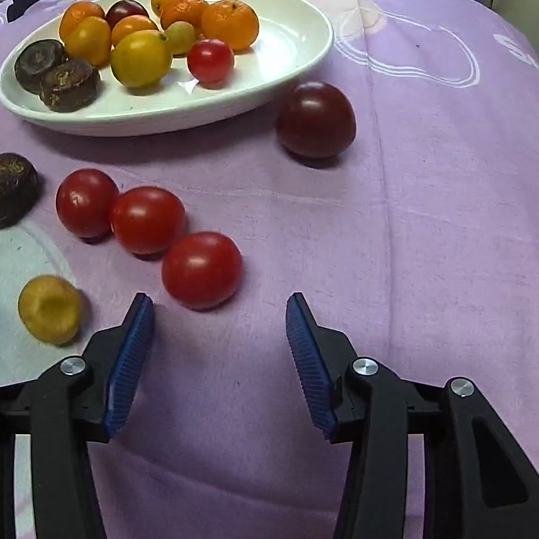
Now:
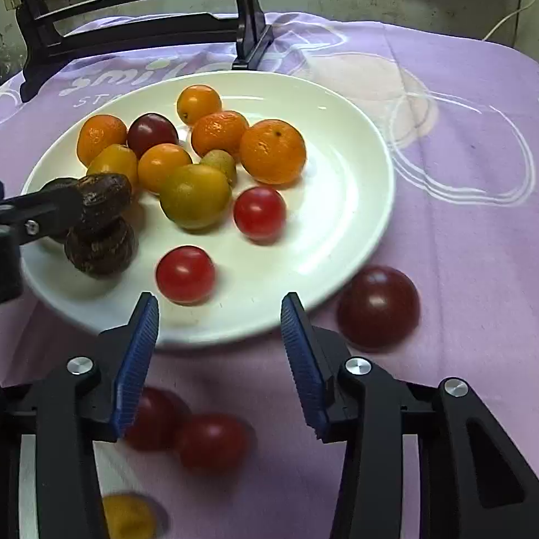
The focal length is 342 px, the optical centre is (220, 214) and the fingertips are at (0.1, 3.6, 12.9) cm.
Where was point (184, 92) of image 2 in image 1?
out of view
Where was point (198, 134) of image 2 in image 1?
[165, 13]
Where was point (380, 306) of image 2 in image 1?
[312, 105]
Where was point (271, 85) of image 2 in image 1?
out of view
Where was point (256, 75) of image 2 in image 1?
out of view
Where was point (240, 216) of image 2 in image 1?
[192, 59]
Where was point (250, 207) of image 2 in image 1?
[201, 52]
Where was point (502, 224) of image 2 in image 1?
[440, 94]
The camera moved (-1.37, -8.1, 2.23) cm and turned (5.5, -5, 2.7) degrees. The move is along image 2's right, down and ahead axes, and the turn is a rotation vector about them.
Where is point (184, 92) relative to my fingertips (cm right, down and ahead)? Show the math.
Same point in image 1: out of view, so can't triangulate
Depth by eye ≈ 27.3 cm
Right of the camera ≈ -3.1 cm
Down from the camera ≈ -10.2 cm
Offset = (right, down, depth) − fingertips = (-3.1, -10.2, 27.3) − (0.1, 3.6, 12.9) = (-3.2, -13.8, 14.4) cm
Between the fingers? no
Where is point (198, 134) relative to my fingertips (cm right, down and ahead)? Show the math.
Same point in image 1: (165, 13)
Lens distortion: too large to triangulate
Depth by eye ≈ 23.6 cm
Right of the camera = (x − centre x) × depth ÷ focal length = (198 − 220) × 23.6 ÷ 342 = -1.5 cm
Down from the camera = (y − centre y) × depth ÷ focal length = (134 − 214) × 23.6 ÷ 342 = -5.5 cm
Offset = (right, down, depth) − fingertips = (-1.5, -5.5, 23.6) − (0.1, 3.6, 12.9) = (-1.6, -9.1, 10.7) cm
Between the fingers? no
